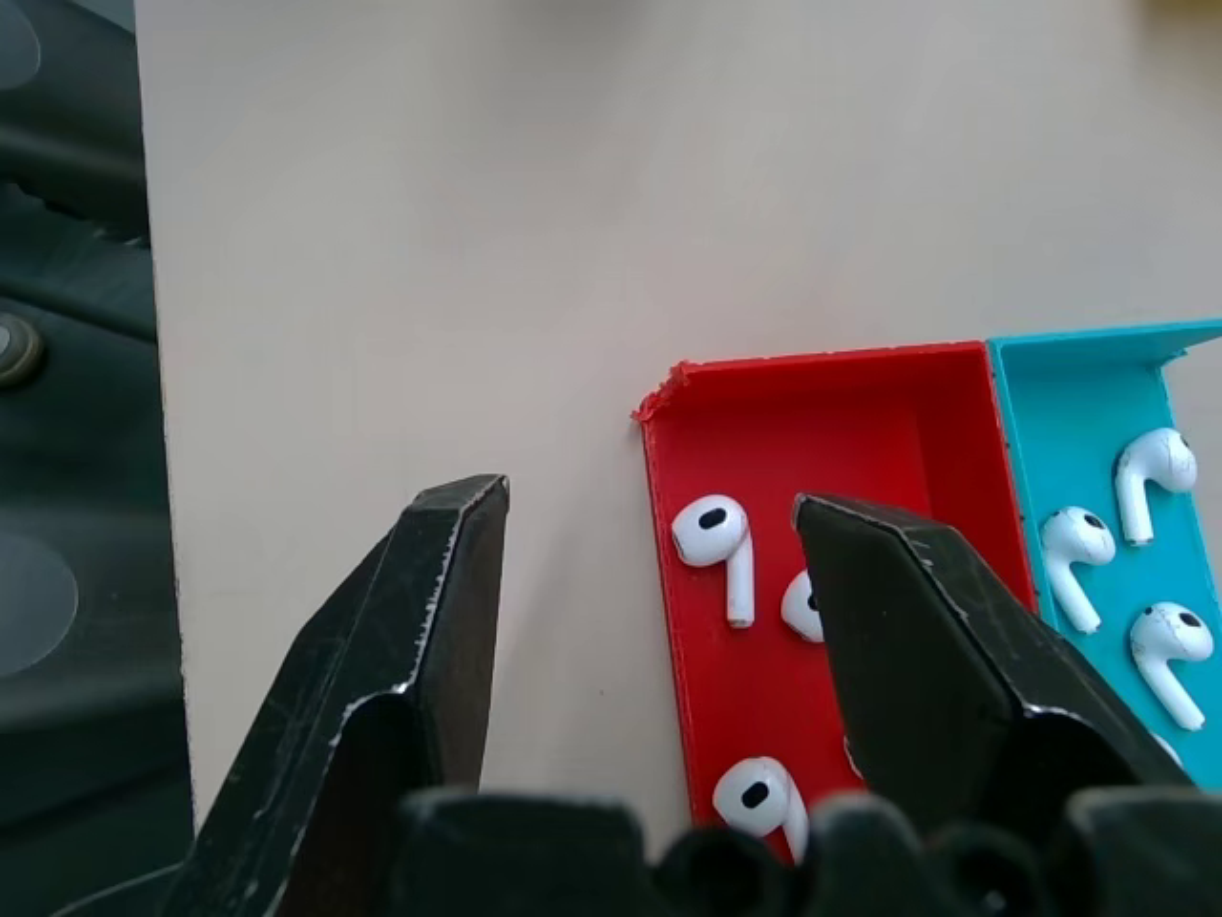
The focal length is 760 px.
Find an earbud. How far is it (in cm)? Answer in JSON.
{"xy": [1159, 457], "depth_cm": 17.8}
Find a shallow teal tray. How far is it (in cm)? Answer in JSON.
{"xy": [1079, 392], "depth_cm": 18.7}
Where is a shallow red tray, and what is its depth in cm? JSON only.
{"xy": [898, 425], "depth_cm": 18.1}
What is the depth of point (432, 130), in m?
0.179
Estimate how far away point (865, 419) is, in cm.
18.1
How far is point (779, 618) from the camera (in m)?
0.172
